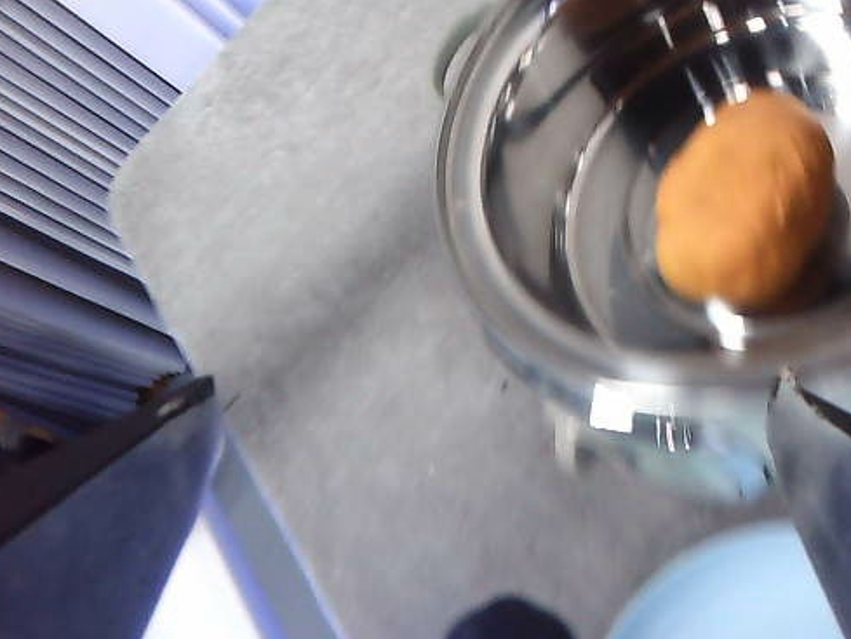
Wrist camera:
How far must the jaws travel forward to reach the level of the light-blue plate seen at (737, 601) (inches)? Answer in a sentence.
Along the gripper's pointing direction, the light-blue plate seen at (737, 601) lies ahead of the fingertips by 5.2 inches.

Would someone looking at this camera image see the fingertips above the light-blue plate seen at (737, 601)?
Yes.

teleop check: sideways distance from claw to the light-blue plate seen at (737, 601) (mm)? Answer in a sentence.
The off-center distance of the light-blue plate seen at (737, 601) from the gripper centerline is 98 millimetres right.

